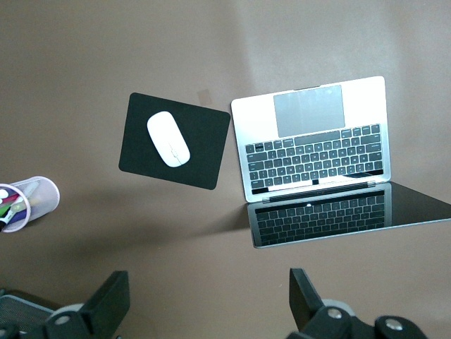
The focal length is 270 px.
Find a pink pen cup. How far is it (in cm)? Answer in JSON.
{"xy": [39, 202], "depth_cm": 52.7}
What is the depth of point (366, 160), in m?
0.553
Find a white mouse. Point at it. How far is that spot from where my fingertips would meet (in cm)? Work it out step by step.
Where the fingertips would meet: pixel (210, 276), depth: about 16.4 cm
White mouse: pixel (168, 138), depth: about 53.3 cm
Forward = object depth - fingertip depth = 53.3 - 16.4 = 36.9 cm
Right of the fingertips: about -10.6 cm
Down from the fingertips: about -12.9 cm
Distance = sqrt(forward^2 + right^2 + down^2) = sqrt(36.9^2 + (-10.6)^2 + (-12.9)^2) = 40.5 cm
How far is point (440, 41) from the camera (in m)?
0.519
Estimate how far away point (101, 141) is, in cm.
55.9
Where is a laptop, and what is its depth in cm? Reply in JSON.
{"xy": [317, 141], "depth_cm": 54.7}
